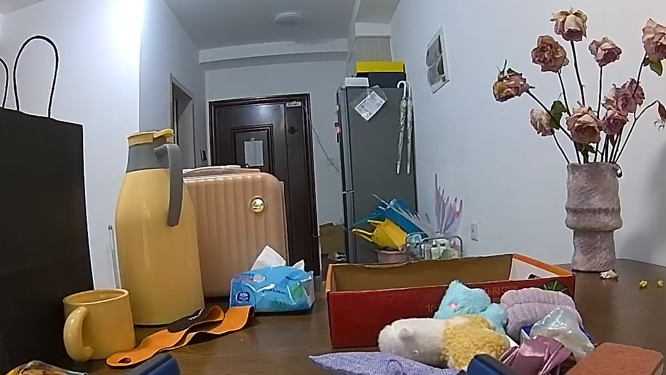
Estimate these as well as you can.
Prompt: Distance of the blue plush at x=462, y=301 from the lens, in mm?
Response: 487 mm.

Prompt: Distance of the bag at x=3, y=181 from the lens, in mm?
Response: 412 mm.

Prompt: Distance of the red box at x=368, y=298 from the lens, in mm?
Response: 522 mm.

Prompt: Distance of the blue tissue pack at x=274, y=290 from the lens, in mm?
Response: 707 mm.

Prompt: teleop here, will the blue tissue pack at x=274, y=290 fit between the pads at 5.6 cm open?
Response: No.

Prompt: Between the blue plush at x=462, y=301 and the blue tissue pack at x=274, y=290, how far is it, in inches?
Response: roughly 12.6 in

